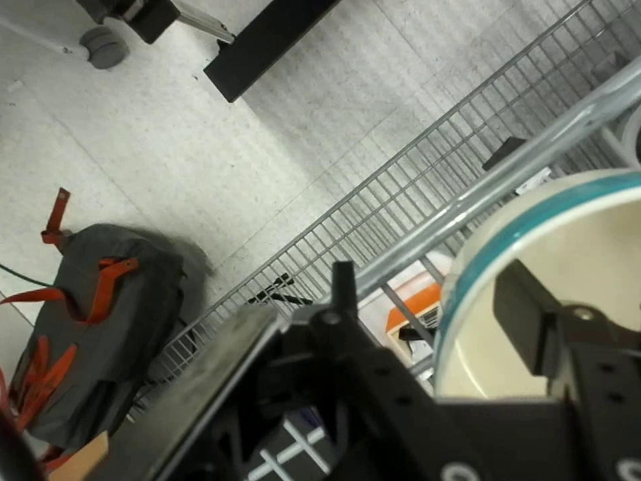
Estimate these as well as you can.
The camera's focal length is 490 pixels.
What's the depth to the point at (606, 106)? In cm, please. approximately 18.0 cm
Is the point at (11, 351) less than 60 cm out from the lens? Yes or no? no
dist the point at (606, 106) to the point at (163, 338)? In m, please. approximately 0.901 m
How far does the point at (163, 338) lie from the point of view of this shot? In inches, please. approximately 37.4 in
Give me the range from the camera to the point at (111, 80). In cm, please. approximately 97.4 cm
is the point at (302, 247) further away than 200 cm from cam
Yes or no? no
